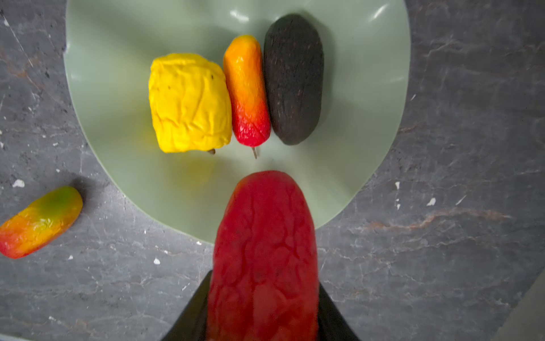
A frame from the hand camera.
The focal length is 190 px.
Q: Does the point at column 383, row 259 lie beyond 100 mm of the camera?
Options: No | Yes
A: Yes
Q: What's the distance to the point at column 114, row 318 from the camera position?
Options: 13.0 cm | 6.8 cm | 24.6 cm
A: 24.6 cm
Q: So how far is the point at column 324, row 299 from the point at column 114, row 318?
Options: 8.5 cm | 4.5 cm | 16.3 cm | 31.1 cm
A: 31.1 cm
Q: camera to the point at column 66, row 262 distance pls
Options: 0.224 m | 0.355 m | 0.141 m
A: 0.224 m
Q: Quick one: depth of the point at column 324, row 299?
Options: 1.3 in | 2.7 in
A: 2.7 in
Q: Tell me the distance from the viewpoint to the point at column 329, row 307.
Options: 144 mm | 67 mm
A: 67 mm
